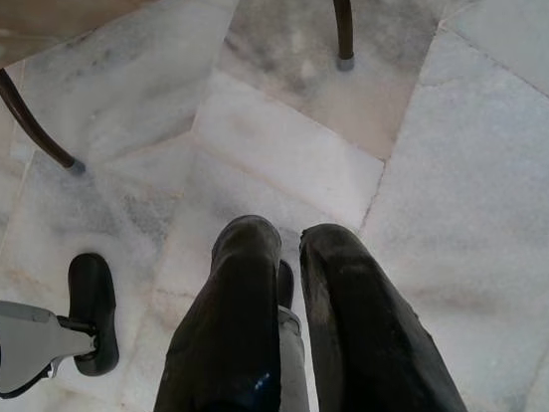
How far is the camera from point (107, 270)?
0.647 meters

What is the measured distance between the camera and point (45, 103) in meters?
0.666

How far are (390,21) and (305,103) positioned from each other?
185mm

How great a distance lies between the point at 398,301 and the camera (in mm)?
72

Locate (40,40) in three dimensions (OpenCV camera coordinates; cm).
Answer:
(-23.2, -16.4, 39.3)

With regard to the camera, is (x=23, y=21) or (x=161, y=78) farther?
(x=161, y=78)

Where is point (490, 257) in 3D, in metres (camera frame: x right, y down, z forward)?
(0.334, 0.080, 0.629)

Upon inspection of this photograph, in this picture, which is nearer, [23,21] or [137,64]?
[23,21]

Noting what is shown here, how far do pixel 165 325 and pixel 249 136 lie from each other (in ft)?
1.093

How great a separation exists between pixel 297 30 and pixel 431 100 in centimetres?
23.8

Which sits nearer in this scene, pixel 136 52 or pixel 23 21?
pixel 23 21

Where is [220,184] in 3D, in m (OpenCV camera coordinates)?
(-0.089, -0.034, 0.646)

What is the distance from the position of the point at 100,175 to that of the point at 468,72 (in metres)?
0.614

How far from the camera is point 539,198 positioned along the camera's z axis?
63.3 cm

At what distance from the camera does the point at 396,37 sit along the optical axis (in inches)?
25.33

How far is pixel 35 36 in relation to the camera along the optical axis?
15.15 inches

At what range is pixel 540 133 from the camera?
2.103ft

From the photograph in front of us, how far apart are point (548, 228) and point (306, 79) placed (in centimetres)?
44.1

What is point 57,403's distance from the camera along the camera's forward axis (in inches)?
25.52

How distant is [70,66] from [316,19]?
0.414m

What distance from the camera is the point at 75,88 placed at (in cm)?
66.3
